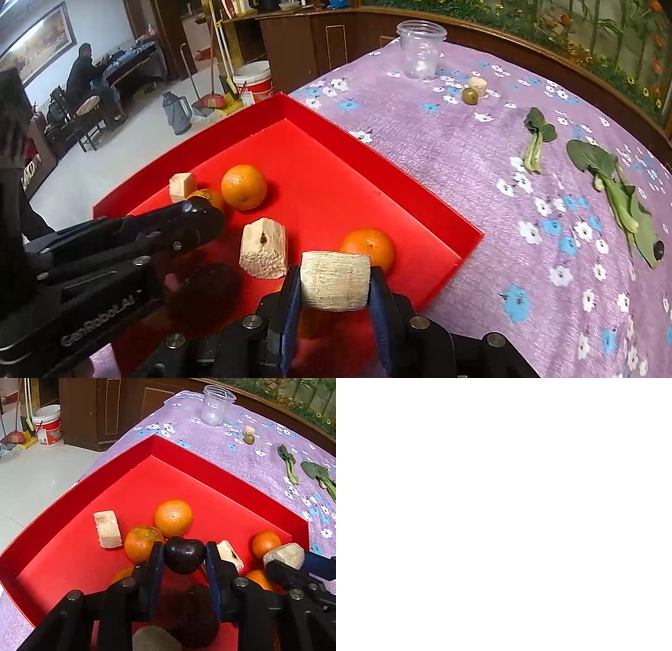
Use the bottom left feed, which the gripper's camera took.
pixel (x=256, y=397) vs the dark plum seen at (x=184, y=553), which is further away pixel (x=256, y=397)
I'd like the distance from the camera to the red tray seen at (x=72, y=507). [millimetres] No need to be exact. 154 mm
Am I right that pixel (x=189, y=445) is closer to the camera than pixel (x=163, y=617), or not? no
